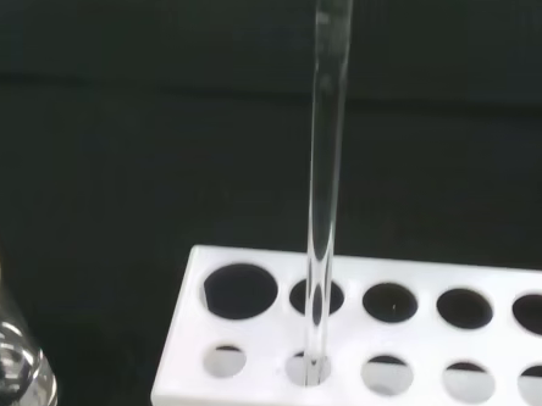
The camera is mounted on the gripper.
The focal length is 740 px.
1. What's the distance to the rack near <433, 385> from the camera position?
Looks like 256 mm.
2. How much distance separates the camera from the surface at <49, 48>?
It's roughly 558 mm from the lens.
3. Quick one: depth of the surface at <22, 9>?
About 594 mm from the camera.
4. Estimate the true distance between the rack near <433, 385> and the surface at <89, 216>.
Around 252 mm.
5. How far away does the surface at <444, 249> sit from the point where this was shot?
The surface at <444, 249> sits about 412 mm away.
